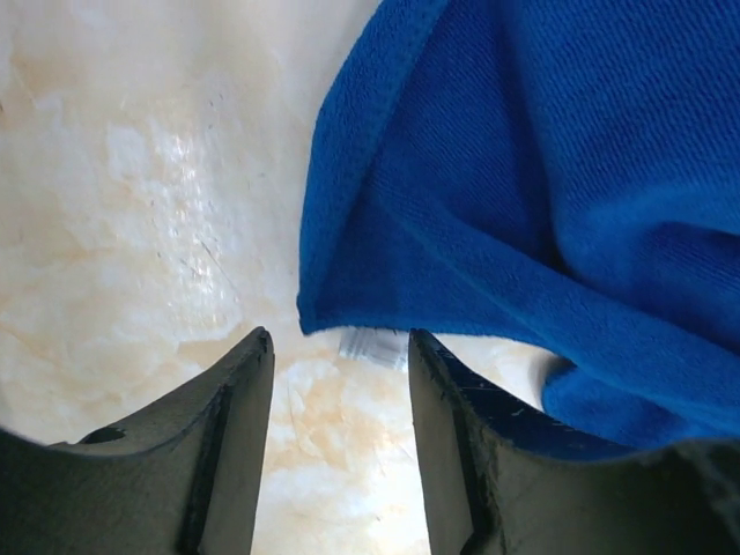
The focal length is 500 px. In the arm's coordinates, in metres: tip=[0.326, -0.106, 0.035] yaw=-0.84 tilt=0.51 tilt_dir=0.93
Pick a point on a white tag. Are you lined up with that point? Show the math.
White tag: pixel (377, 346)
Spot straight below the gripper: (346, 314)
Error right in the image ≈ 0.011 m
Error up in the image ≈ -0.013 m
Image right, in the arm's axes = (cos(yaw), sin(yaw)) = (cos(-0.84), sin(-0.84)) = (0.667, -0.745)
Image up, in the arm's axes = (-sin(yaw), cos(yaw)) = (0.745, 0.667)
Move = error right × image right + error up × image up = 0.011 × (0.667, -0.745) + (-0.013) × (0.745, 0.667) = (-0.002, -0.017) m
Target = tip + move = (0.326, -0.106) + (-0.002, -0.017) = (0.324, -0.123) m
Length of the move = √((-0.002)² + (-0.017)²) = 0.017 m
Lined up (within 0.02 m)? 0.017 < 0.02, so yes
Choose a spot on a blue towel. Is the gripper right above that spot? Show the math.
Blue towel: pixel (564, 195)
Spot straight below the gripper: (346, 314)
Error right in the image ≈ 0.061 m
Error up in the image ≈ 0.044 m
Image right, in the arm's axes = (cos(yaw), sin(yaw)) = (cos(-0.84), sin(-0.84)) = (0.667, -0.745)
Image up, in the arm's axes = (-sin(yaw), cos(yaw)) = (0.745, 0.667)
Move = error right × image right + error up × image up = 0.061 × (0.667, -0.745) + 0.044 × (0.745, 0.667) = (0.073, -0.016) m
Target = tip + move = (0.326, -0.106) + (0.073, -0.016) = (0.399, -0.122) m
Length of the move = √(0.073² + (-0.016)²) = 0.075 m
Lined up (within 0.02 m)? 0.075 ≥ 0.02, so no
